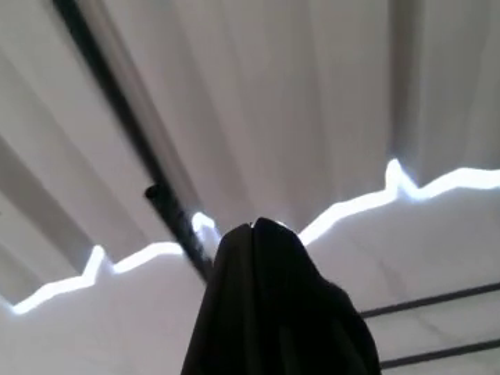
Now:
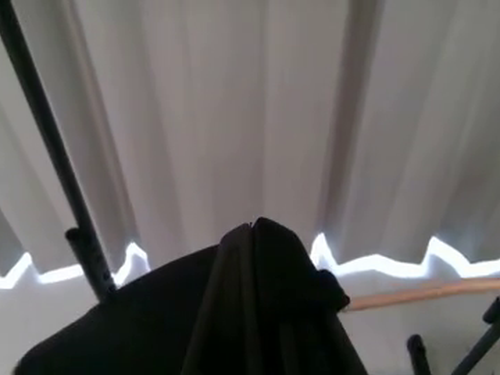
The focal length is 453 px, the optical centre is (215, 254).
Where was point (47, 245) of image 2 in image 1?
[115, 233]
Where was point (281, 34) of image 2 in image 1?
out of view
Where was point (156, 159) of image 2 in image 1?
[204, 113]
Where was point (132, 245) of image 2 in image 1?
[196, 214]
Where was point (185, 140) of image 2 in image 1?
[230, 85]
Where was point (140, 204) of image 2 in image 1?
[197, 167]
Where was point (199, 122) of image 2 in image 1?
[241, 61]
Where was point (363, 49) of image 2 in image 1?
out of view
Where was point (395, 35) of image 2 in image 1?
out of view
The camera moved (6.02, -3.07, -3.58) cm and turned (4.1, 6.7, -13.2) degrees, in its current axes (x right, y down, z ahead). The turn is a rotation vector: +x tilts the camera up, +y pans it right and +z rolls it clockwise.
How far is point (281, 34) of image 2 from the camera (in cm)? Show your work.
Match in image 1: out of view, so can't triangulate
Depth ≈ 82.1 cm
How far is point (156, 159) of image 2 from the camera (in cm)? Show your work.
Match in image 1: (204, 113)
Lens distortion: small
Without the rotation = (204, 113) rotated by (-4.1, -6.7, 13.2) degrees = (180, 142)
Parallax in x = 180 - 156 = 24 px
Pixels from centre = 180 - 215 = -35 px
Depth = (focal length · move right - pixels from centre · move ahead) / parallax = (453 · 6.02 - (-35) · (-3.58)) / 24 = (2727.06 - 125.3) / 24 = 2601.76 / 24 = 108.4 cm
